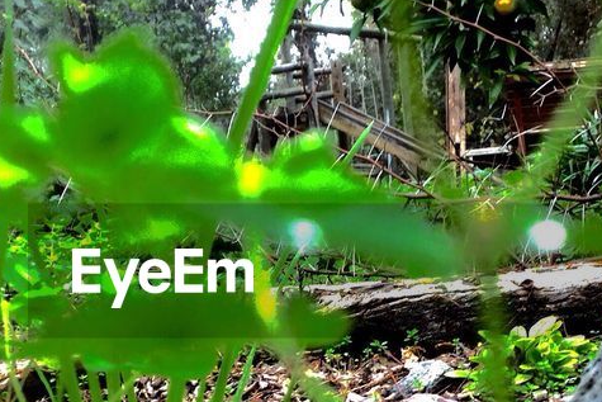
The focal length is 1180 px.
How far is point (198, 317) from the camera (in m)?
0.296
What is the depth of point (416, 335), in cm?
201.2
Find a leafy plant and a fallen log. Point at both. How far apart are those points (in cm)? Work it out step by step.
Leafy plant: pixel (537, 358), depth ≈ 162.1 cm
Fallen log: pixel (463, 301), depth ≈ 198.1 cm
Difference in the image plane ≈ 8.1 cm
Depth difference = 198.1 − 162.1 = 36.0 cm
Distance = √(difference in the image plane² + depth difference²) = √(8.1² + 36.0²) = 36.9 cm
